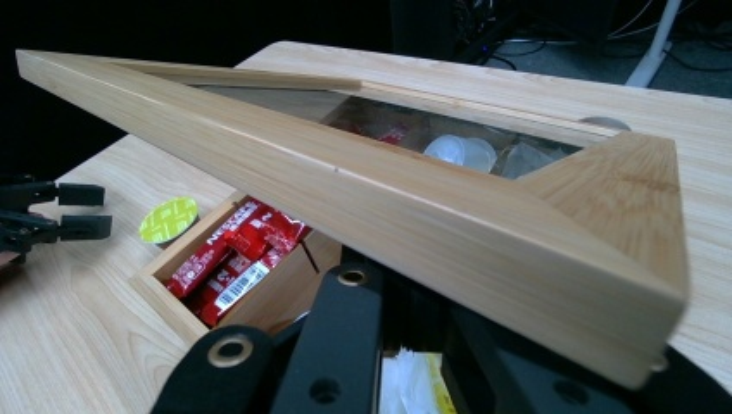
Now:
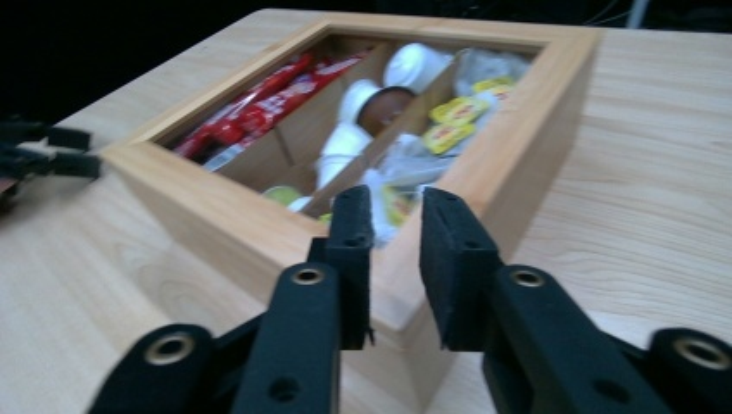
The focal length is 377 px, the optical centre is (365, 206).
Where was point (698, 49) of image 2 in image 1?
out of view
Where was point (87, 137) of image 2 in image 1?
[100, 192]
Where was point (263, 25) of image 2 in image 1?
[280, 60]
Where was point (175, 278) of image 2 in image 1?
hidden
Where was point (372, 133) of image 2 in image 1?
hidden
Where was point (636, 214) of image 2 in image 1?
[706, 352]
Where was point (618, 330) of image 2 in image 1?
out of view
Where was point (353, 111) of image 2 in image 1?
hidden
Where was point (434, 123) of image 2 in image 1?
hidden
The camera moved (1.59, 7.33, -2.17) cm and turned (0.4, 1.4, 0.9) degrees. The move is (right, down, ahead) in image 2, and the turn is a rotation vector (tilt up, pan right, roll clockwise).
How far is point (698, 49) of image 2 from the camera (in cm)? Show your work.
Same point in image 1: out of view, so can't triangulate
Estimated depth: about 34.1 cm
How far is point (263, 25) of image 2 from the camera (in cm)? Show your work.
Same point in image 1: (280, 60)
Lens distortion: small
Without the rotation = (280, 60) rotated by (-0.4, -1.4, -0.9) degrees = (268, 64)
Parallax in y = 64 - 25 = 39 px
Pixels from centre = 64 - 206 = -142 px
Depth = (focal length * move down - pixels from centre * move ahead) / parallax = (377 * 7.33 - (-142) * (-2.17)) / 39 = (2763.41 - 308.14) / 39 = 2455.27 / 39 = 63.0 cm
